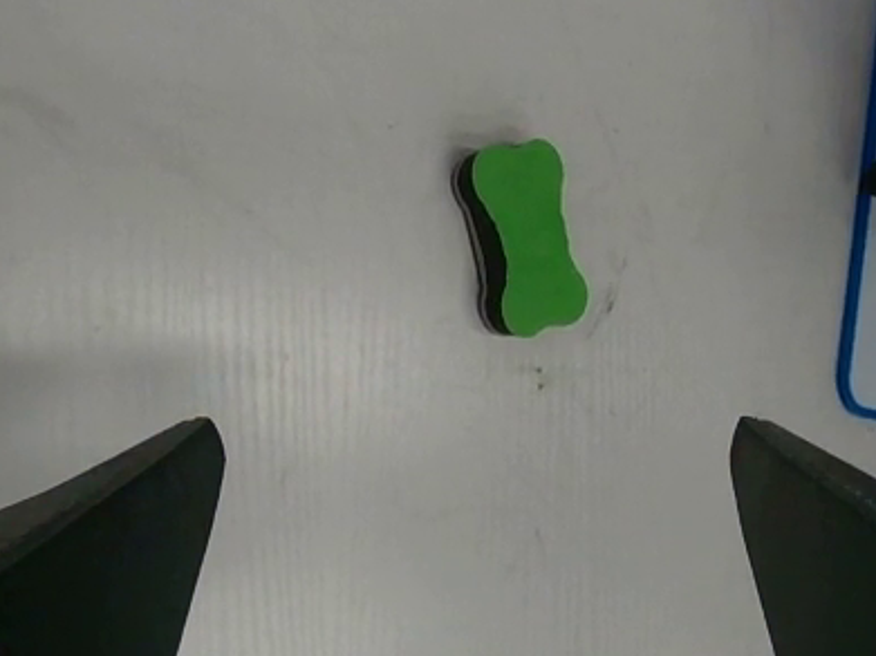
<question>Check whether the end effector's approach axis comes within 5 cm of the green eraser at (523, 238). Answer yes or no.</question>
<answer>No.</answer>
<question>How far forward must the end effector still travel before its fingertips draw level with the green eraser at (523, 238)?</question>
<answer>6.0 in.</answer>
